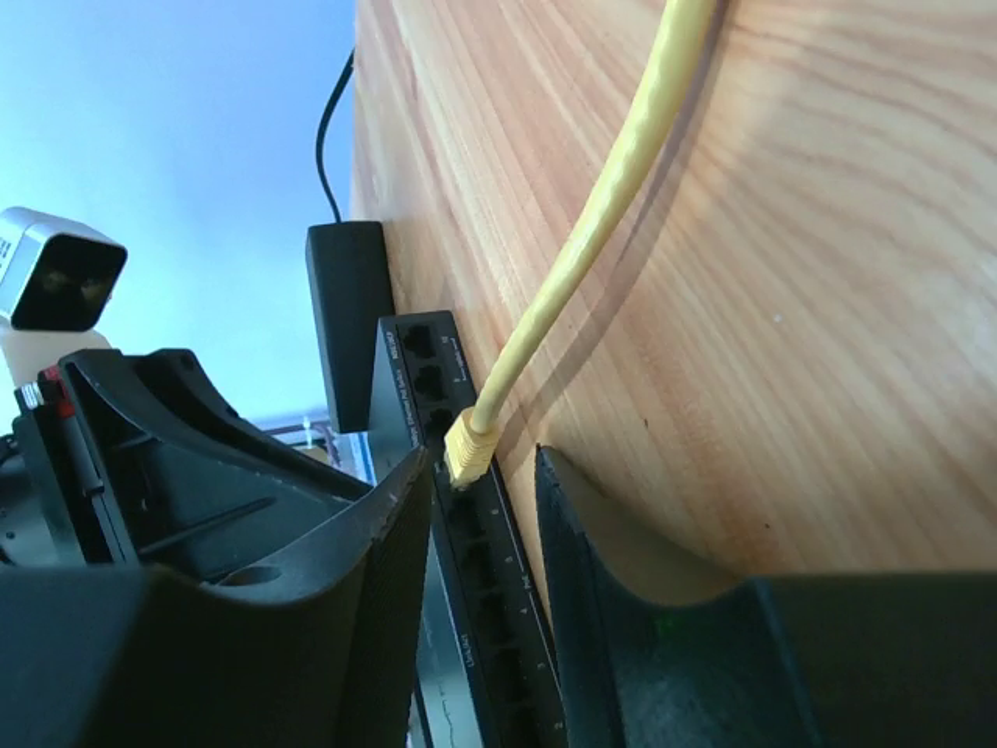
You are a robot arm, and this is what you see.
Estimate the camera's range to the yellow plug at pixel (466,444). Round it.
0.16 m
